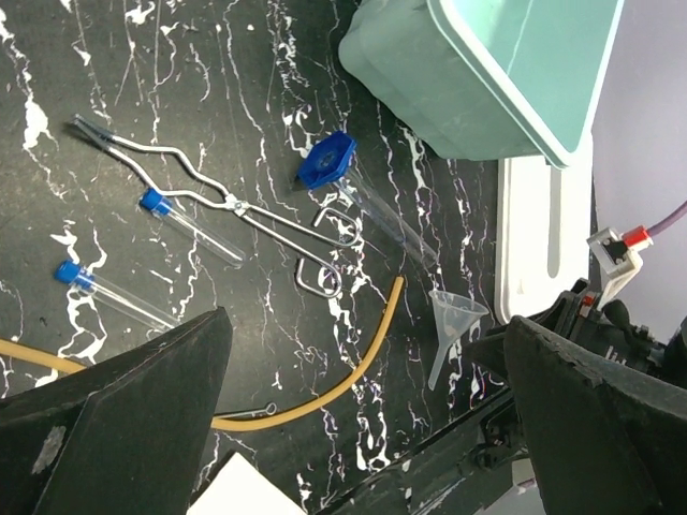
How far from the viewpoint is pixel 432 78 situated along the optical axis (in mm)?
361

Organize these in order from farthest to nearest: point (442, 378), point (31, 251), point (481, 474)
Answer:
point (481, 474), point (442, 378), point (31, 251)

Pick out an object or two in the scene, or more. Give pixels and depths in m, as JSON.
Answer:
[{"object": "blue-capped tubes", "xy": [96, 283], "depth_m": 0.300}, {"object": "teal tub", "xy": [428, 97], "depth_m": 0.388}]

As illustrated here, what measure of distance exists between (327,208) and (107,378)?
1.066ft

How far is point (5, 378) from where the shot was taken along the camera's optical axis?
280 millimetres

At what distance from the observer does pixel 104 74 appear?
30.7 centimetres

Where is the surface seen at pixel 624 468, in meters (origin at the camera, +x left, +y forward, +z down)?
(-0.047, 0.074, 0.035)

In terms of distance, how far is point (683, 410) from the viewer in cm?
6.7

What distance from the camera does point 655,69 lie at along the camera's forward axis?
2.107 ft

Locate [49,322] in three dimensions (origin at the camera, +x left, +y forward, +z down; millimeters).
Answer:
(179, 292, 40)

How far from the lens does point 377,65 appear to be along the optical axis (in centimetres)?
38.4

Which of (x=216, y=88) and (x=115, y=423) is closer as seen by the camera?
(x=115, y=423)

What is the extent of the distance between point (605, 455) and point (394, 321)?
38.5 centimetres

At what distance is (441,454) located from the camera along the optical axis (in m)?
0.513

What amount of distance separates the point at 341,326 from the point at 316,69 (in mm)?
227

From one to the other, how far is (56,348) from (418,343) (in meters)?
0.321

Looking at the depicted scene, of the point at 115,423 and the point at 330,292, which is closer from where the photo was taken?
the point at 115,423

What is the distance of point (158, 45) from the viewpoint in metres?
0.325
